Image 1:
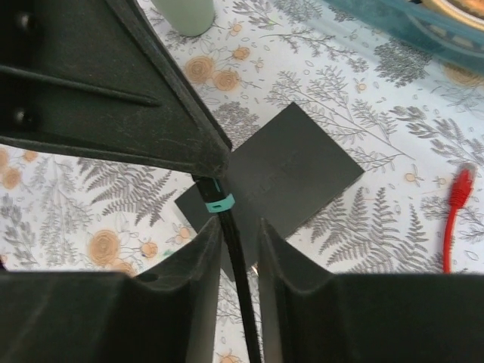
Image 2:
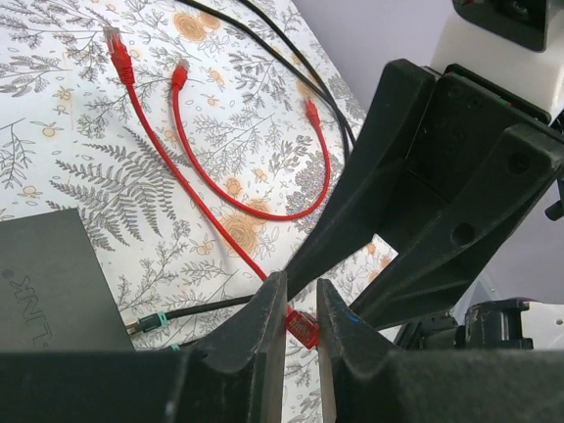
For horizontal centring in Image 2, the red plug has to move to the right.
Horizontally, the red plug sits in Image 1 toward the right.
